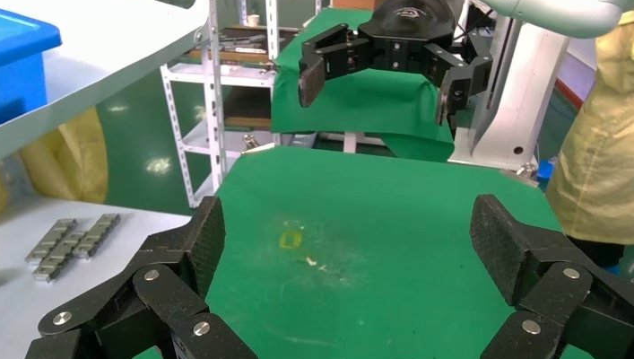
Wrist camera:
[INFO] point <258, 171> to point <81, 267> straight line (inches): 14.2
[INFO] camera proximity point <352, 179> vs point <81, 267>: point <81, 267>
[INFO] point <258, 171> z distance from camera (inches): 32.3
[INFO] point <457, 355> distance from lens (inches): 19.2
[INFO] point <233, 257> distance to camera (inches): 23.8
